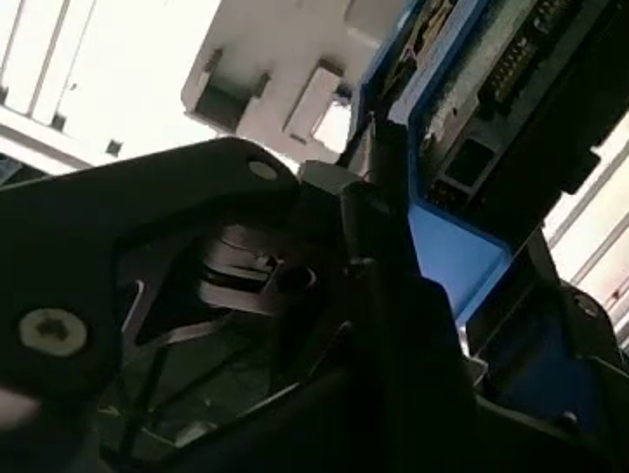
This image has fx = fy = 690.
Prompt: I want to know how far the spot at pixel (400, 418) is from the camera.
Response: 0.075 m

Prompt: Camera-to-spot at pixel (91, 261) range?
Response: 0.084 m

Prompt: how far away is the spot at pixel (609, 437) from the camera in this shot
Response: 0.088 m

Prompt: Give the depth of the spot at pixel (619, 93) relative to the camera.
Response: 0.114 m

Prompt: distance camera the spot at pixel (86, 138)
Response: 0.504 m

Prompt: What's the camera's distance to the spot at pixel (440, 204)?
Response: 0.125 m

